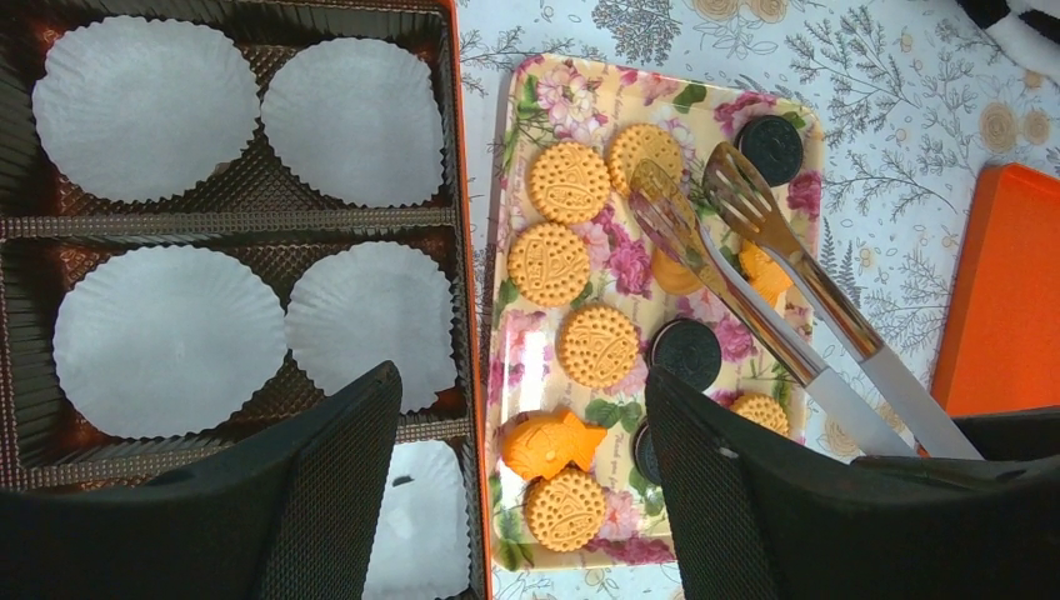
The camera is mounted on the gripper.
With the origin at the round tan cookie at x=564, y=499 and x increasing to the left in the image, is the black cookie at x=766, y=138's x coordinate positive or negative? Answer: Negative.
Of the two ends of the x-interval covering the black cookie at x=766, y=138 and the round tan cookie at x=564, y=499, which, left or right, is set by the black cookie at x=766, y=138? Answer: Right.
